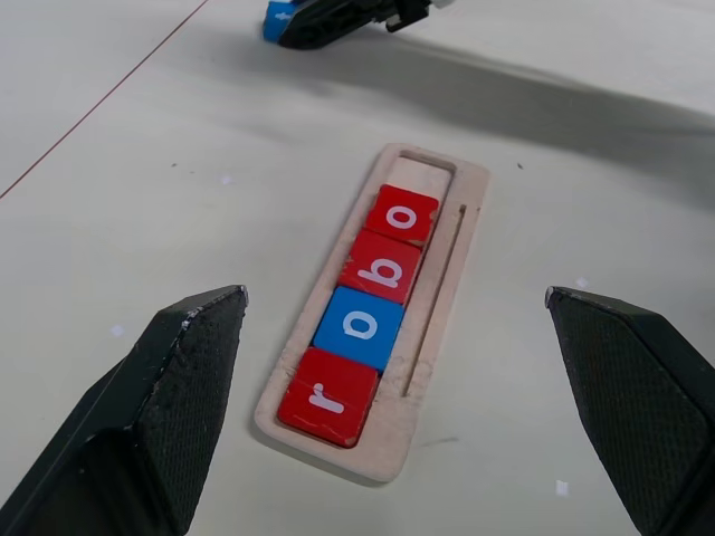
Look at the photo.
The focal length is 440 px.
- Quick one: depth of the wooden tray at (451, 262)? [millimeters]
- 209 mm
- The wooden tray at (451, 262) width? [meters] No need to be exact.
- 0.06 m
